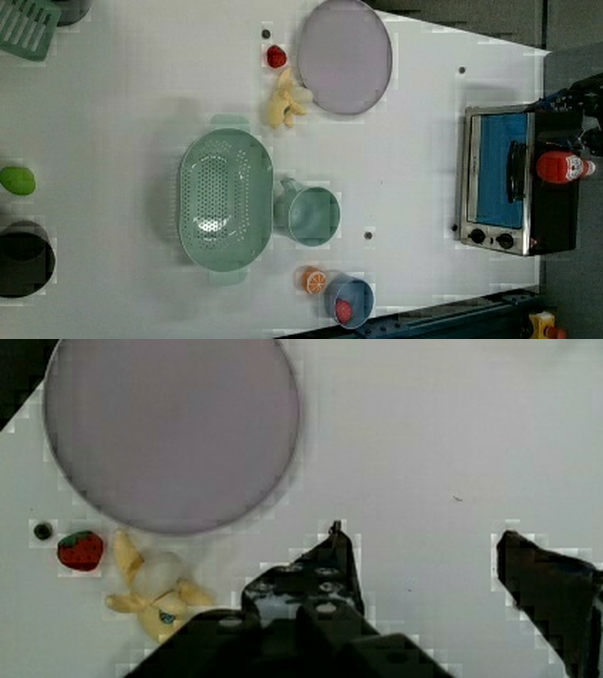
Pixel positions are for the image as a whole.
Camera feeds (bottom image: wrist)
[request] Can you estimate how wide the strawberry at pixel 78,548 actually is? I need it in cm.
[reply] 3.9 centimetres.
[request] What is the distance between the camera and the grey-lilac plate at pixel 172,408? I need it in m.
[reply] 0.481 metres.
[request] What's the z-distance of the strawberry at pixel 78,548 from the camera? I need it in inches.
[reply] 19.1 inches.
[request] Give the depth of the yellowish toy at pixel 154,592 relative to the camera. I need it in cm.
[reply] 48.1 centimetres.
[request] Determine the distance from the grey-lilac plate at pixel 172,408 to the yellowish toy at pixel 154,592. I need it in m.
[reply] 0.159 metres.
